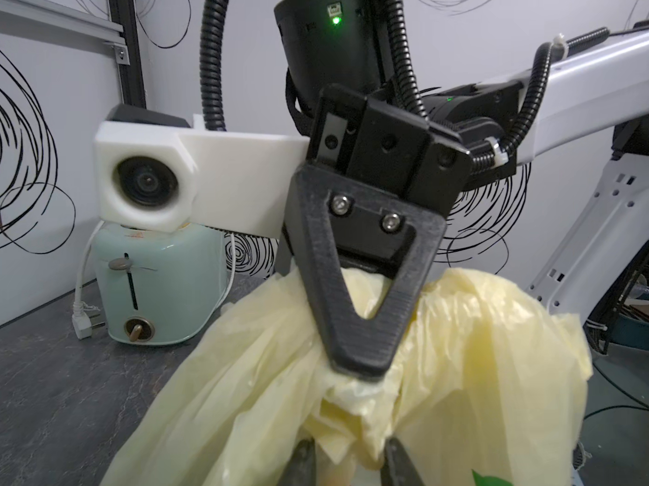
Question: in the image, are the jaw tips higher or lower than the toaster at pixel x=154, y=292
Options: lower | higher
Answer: lower

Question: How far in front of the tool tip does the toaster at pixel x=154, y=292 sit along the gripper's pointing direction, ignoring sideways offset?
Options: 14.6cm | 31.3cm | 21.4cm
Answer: 31.3cm

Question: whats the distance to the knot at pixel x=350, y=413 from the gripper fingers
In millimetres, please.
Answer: 21mm.

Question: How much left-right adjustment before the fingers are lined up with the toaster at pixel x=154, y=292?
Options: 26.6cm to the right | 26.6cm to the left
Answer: 26.6cm to the left

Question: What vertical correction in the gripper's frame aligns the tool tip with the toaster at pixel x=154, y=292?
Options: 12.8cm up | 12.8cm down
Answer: 12.8cm down

